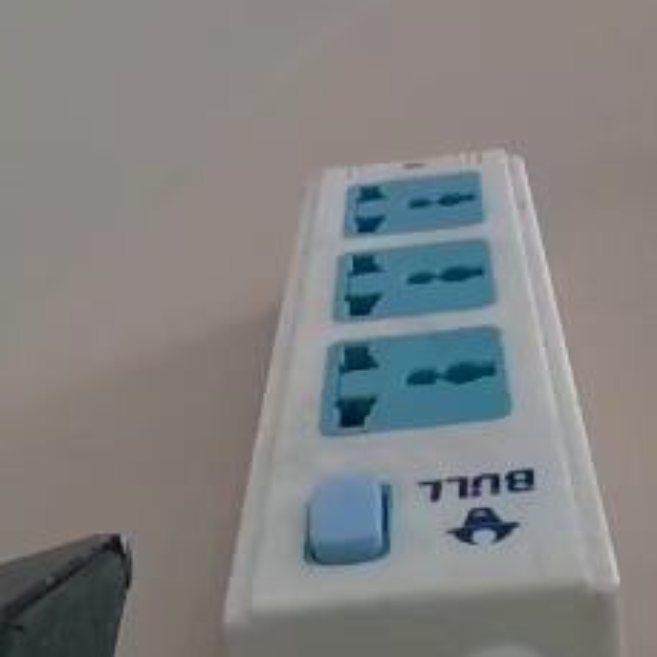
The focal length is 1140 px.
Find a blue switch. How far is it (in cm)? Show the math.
Pixel: (348, 512)
Endpoints: (308, 519), (388, 519)
Size in the image = 388 - 308 = 80 px
Real size ~ 1.2 cm
Distance = focal length * real size / size in the image = 1140 * 1.2 / 80 = 17.1 cm
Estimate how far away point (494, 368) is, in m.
0.20
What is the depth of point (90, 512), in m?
0.25
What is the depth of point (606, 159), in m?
0.37
